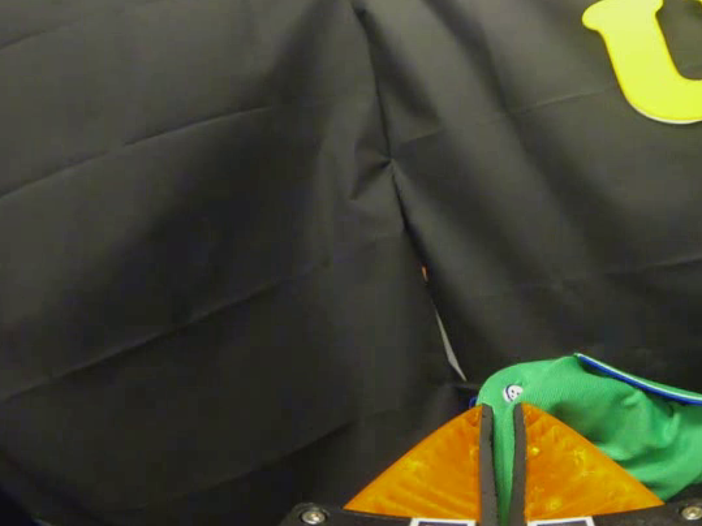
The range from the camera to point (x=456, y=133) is 78.1 cm.
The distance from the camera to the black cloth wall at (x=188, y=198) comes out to 73.3 cm.
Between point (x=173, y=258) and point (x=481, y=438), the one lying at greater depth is point (x=173, y=258).
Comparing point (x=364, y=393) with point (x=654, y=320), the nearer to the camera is point (x=654, y=320).
